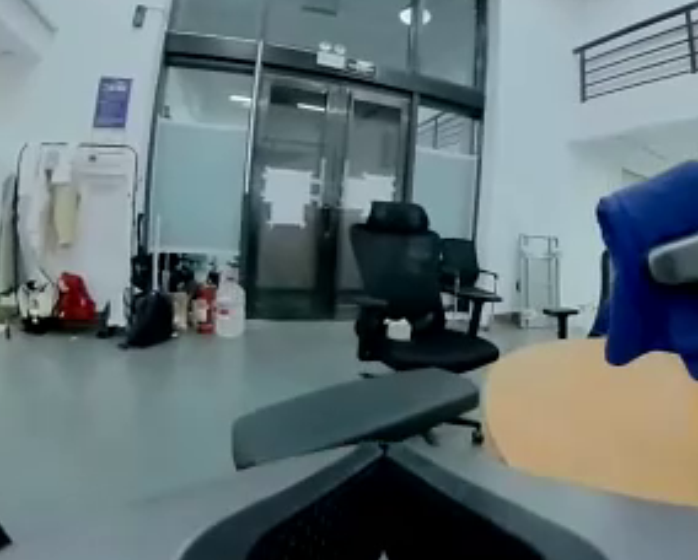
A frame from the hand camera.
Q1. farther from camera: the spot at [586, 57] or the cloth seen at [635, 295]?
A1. The spot at [586, 57].

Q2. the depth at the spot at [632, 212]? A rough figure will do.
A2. Around 0.2 m.

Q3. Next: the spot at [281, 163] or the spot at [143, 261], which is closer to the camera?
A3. The spot at [143, 261].

